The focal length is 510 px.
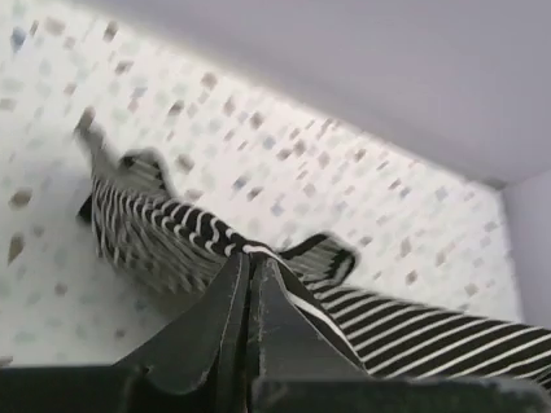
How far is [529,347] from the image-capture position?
0.34 metres

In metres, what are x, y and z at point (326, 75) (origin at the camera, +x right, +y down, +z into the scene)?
(0.071, -0.183, 0.699)

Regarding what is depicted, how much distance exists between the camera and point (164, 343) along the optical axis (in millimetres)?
86

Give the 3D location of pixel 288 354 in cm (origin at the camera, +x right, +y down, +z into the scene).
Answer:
(0.2, 2.3, 8.0)

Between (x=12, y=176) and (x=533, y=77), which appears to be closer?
(x=12, y=176)

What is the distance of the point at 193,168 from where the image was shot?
57.0 cm

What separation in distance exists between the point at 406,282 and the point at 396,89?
0.28m

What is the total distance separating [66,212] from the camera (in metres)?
0.47

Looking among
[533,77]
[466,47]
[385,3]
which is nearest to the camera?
[385,3]

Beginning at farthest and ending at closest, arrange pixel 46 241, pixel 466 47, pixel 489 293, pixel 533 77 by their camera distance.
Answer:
pixel 489 293, pixel 533 77, pixel 466 47, pixel 46 241

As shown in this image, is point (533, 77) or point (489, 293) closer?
point (533, 77)

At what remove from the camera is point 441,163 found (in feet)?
2.81

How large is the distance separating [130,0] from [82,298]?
0.35 metres

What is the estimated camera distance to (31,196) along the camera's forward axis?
46.1 centimetres

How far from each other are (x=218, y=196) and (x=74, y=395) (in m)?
0.55

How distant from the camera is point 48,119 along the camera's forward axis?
1.622 ft

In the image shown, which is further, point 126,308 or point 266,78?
point 266,78

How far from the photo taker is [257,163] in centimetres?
62.5

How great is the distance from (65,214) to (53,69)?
0.16 metres

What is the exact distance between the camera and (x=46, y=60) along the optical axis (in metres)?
0.51

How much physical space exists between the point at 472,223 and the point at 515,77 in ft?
0.86

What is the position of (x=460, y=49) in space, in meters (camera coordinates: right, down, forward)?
(0.240, -0.203, 0.641)

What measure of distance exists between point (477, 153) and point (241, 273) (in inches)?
32.60
